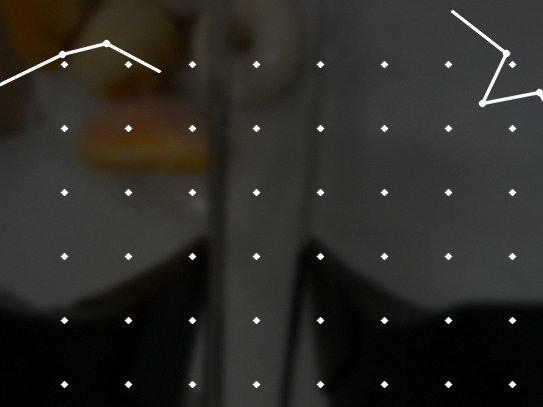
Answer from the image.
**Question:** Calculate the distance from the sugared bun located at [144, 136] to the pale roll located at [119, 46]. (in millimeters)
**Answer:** 50

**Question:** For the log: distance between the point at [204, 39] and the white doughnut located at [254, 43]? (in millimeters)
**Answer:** 31

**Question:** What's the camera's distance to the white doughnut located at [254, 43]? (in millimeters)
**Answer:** 190

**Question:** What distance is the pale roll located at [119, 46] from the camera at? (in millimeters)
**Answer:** 185

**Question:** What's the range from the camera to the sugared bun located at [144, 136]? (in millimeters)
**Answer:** 201

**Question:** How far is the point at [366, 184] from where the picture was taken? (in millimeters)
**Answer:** 212

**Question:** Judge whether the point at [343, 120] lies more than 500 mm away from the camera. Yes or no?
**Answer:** No.

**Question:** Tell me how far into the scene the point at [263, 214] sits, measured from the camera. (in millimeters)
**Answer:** 244

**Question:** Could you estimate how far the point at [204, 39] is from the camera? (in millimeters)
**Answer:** 196

